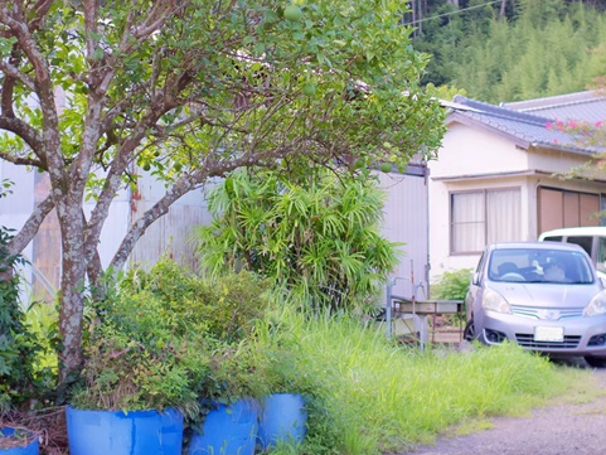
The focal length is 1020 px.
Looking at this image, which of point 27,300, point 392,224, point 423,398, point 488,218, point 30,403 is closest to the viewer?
point 30,403

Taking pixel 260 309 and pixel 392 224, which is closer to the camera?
pixel 260 309

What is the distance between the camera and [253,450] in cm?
672

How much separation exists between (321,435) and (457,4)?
35.3 metres

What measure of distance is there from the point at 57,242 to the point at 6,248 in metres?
4.44

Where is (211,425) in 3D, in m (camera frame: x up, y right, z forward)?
(-1.25, -0.58, 6.50)

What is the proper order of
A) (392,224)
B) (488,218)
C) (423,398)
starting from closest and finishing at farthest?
1. (423,398)
2. (392,224)
3. (488,218)

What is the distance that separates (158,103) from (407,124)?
175 centimetres

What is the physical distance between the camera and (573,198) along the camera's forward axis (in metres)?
22.0

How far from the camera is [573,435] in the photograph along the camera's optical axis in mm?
7937

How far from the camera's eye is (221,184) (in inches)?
461

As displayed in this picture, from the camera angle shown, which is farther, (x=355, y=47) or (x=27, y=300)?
(x=27, y=300)

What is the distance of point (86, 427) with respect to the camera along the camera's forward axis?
6.06 metres

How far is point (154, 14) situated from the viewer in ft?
21.1

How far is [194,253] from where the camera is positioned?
456 inches

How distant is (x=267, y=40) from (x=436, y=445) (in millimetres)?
3395

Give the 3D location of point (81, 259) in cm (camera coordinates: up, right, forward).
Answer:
(-20, -144, 667)

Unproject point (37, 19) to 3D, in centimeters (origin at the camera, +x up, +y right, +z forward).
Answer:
(135, -172, 660)

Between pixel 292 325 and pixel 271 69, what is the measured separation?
2869 mm

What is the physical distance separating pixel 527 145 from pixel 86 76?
568 inches

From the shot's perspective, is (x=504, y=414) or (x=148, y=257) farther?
(x=148, y=257)

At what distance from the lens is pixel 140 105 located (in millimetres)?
6954

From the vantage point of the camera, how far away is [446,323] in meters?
12.6
